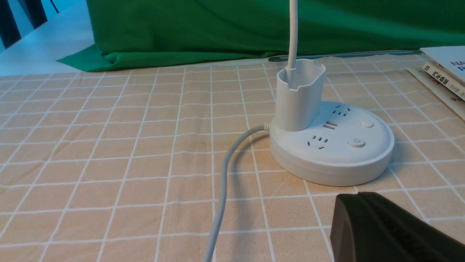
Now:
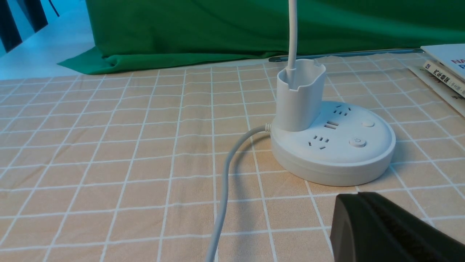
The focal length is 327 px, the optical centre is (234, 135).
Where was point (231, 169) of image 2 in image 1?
[230, 168]
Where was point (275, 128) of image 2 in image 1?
[274, 127]
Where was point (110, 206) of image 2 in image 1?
[109, 203]
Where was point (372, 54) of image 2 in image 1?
[371, 55]
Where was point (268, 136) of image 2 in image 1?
[267, 135]
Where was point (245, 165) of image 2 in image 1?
[244, 164]
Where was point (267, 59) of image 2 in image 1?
[267, 58]
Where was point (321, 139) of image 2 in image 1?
[320, 139]
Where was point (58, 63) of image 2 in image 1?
[57, 60]
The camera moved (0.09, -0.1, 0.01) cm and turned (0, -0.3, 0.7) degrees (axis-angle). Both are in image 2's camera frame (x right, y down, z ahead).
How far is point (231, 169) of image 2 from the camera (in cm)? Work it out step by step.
Match in image 1: (230, 168)
Lens distortion: small
Without the rotation = (230, 168) rotated by (0, 0.3, -0.7) degrees = (232, 168)
Shift in x = 232 - 231 = 1 px, too small to triangulate
Estimated depth ~ 36.3 cm
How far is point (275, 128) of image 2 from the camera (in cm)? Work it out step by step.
Match in image 1: (274, 127)
Lens distortion: small
Without the rotation = (274, 127) rotated by (0, 0.3, -0.7) degrees = (276, 126)
Shift in y = 126 - 128 = -2 px, too small to triangulate
Estimated depth ~ 37.5 cm
